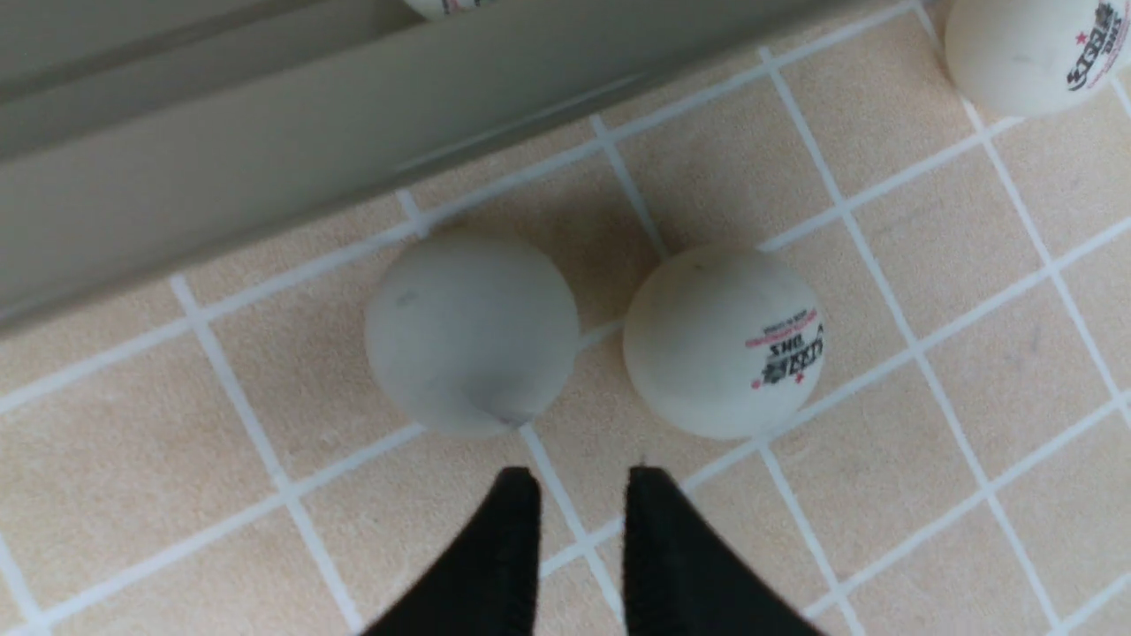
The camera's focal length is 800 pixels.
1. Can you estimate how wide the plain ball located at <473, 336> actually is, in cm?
About 3.8cm
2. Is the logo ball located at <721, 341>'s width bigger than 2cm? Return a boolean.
True
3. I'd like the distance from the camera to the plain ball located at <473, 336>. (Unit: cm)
About 13.5cm
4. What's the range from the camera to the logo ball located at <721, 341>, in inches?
About 5.7in
